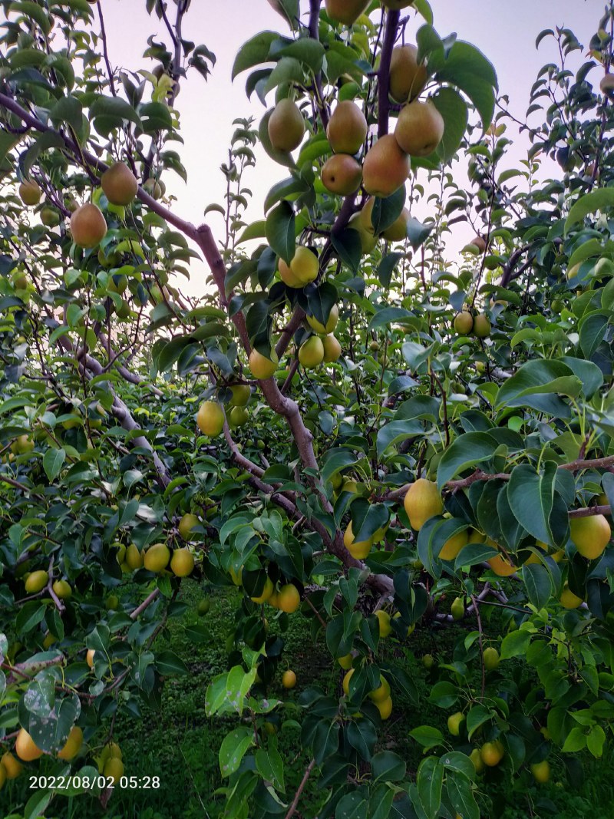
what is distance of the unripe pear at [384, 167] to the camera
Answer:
726 millimeters
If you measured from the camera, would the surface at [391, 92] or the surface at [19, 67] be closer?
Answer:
The surface at [391, 92]
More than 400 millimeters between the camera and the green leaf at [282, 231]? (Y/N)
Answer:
Y
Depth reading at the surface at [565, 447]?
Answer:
750 millimeters
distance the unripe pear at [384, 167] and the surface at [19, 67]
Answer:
607 millimeters
